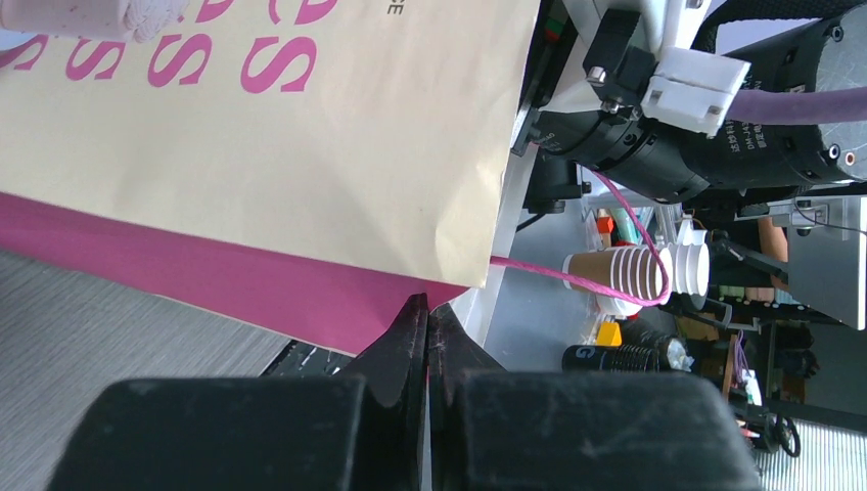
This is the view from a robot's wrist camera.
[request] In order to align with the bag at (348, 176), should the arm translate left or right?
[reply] left
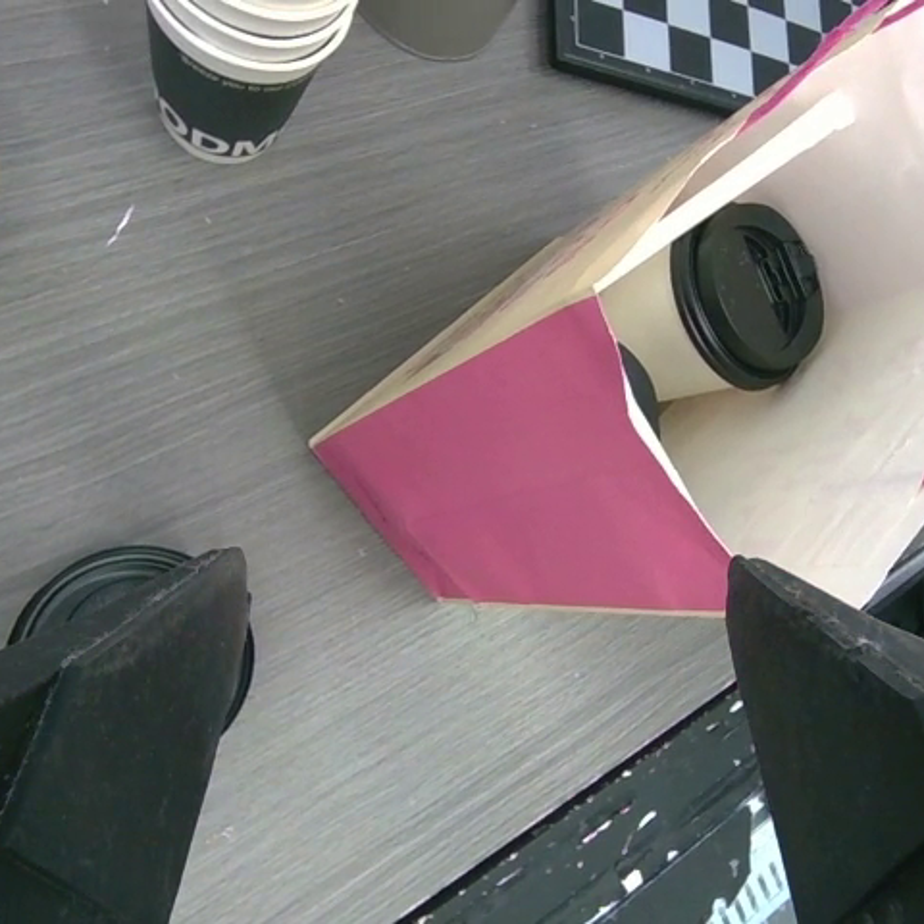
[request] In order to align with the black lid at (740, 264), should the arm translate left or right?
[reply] right
